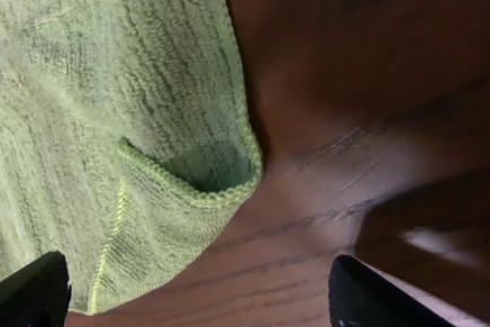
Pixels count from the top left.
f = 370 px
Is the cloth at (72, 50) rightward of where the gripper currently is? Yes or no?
No.
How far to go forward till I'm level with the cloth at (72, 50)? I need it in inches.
3.1 in.
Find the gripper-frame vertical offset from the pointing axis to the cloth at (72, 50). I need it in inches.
1.8 in up.
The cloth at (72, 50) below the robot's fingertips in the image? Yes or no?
No.
